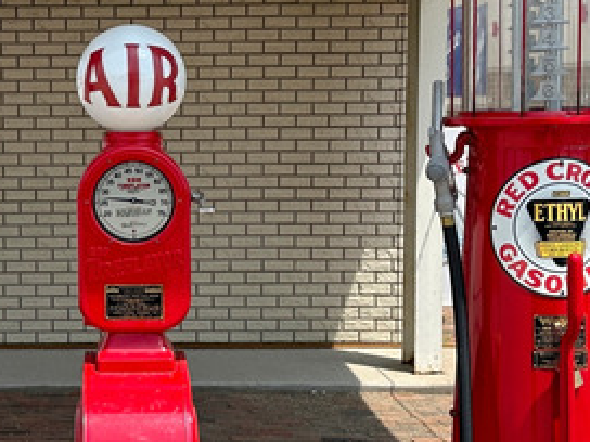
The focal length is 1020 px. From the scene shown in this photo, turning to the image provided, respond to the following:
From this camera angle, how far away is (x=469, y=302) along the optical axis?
3202mm

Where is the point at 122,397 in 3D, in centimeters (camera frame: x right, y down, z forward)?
(-52, 53, 308)

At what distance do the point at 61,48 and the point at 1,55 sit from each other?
423 millimetres

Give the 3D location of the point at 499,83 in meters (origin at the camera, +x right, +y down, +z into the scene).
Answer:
(0.60, -0.41, 3.16)

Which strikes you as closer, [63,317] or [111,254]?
[111,254]

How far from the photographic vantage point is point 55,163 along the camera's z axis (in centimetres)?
690

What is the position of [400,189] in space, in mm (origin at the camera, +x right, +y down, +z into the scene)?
(706, -226, 7292)

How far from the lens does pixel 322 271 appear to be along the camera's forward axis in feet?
23.9

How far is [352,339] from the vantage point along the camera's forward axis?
291 inches

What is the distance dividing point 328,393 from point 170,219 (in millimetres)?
3502

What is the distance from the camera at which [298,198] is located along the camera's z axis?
283 inches

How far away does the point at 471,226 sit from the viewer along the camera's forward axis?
316 cm

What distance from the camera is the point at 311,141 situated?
23.5 ft

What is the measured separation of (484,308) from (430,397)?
3.49 metres

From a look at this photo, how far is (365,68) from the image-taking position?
23.5ft

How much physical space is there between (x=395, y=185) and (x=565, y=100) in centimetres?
414

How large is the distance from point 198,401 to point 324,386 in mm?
817

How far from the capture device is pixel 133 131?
3134 millimetres

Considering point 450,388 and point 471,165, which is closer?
point 471,165

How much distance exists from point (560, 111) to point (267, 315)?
4.46m
